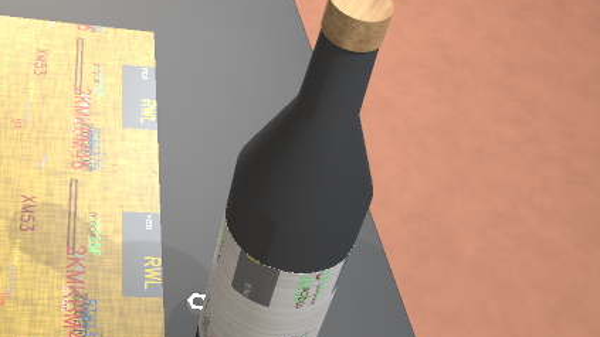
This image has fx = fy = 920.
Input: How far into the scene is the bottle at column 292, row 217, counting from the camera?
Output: 0.467 m
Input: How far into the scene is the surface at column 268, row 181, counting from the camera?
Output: 0.468 m
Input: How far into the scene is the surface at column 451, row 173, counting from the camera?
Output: 1.808 m
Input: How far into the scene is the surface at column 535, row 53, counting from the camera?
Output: 2.176 m
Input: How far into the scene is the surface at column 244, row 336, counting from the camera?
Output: 0.541 m
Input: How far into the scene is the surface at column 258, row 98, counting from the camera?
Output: 0.823 m
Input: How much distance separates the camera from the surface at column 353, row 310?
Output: 0.677 m
